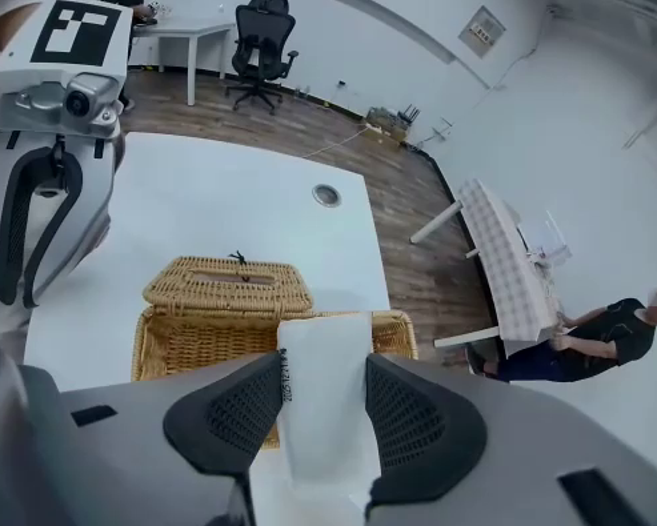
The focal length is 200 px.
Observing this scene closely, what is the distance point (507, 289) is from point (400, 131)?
7.733 feet

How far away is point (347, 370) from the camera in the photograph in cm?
9.4

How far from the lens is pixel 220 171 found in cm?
35.0

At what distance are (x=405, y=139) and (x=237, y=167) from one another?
121.39 inches

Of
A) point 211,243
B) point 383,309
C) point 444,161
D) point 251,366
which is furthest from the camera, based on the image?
point 444,161

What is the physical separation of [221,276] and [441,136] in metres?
3.46

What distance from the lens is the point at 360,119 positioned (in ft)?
7.90

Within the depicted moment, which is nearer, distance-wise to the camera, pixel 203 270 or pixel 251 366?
pixel 251 366

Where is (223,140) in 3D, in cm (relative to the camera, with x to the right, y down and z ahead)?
(-87.6, -102.3, 140.1)

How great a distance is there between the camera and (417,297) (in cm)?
151.2

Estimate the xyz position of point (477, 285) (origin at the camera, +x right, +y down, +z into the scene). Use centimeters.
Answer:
(165.9, 26.2, 196.4)

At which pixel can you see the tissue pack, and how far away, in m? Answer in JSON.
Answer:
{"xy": [323, 378], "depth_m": 0.092}

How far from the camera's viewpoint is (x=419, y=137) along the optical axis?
2577 millimetres

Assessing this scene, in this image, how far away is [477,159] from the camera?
2.06m

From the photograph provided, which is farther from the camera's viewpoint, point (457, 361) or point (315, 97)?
point (315, 97)

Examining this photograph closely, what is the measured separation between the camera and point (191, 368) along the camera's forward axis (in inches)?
8.04

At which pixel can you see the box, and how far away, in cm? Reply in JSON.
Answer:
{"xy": [225, 288], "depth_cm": 20.4}

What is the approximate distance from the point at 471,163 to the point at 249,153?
2.89 metres

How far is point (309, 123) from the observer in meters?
1.96
